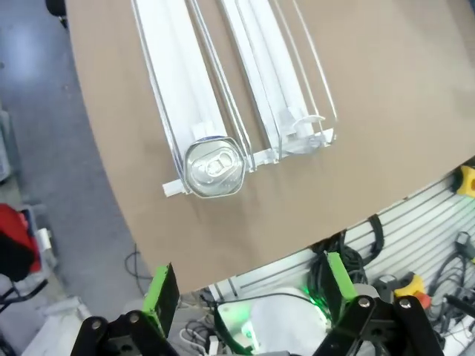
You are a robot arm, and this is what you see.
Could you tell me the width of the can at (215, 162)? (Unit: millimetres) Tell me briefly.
About 49 mm, judging by the image.
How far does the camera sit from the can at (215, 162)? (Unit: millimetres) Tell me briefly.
213 mm, roughly.
